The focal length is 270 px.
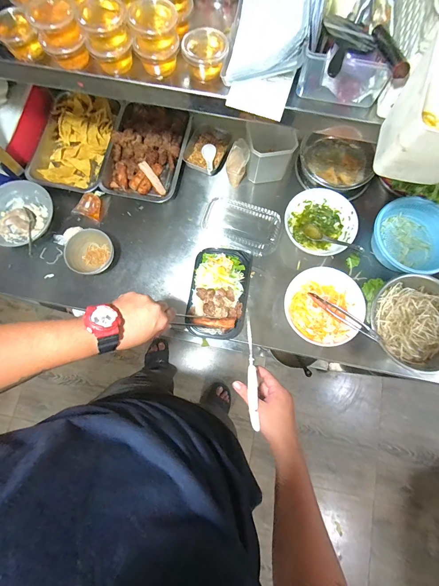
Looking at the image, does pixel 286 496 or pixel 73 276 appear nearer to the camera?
pixel 286 496

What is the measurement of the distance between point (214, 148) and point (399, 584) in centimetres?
203.0

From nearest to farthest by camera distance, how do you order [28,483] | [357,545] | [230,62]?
1. [28,483]
2. [230,62]
3. [357,545]

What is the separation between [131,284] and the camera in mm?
712

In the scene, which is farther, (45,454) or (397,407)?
(397,407)

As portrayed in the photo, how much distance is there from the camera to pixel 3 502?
20.2cm

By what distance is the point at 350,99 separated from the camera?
37.3 centimetres

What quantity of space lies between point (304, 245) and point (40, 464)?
66.2cm

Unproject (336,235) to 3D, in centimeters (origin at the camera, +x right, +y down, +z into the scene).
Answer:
(30.4, -15.0, 71.6)

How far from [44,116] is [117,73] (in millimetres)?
557

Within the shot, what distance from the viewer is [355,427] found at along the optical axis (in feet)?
4.753

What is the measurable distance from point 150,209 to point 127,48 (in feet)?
1.369

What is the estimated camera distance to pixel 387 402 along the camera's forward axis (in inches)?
57.28

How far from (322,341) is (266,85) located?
0.501 meters

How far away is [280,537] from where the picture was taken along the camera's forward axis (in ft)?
1.315

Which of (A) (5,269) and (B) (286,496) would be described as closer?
(B) (286,496)

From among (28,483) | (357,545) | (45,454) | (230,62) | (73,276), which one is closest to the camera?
(28,483)

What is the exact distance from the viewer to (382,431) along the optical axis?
143.2 centimetres

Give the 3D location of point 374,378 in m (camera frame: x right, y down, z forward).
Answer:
(0.827, 0.457, 1.471)

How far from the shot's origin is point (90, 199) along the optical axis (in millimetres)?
745

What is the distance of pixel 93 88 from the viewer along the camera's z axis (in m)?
0.416

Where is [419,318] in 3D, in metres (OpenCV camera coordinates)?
(0.471, 0.060, 0.648)

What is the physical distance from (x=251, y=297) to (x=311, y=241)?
0.705 ft
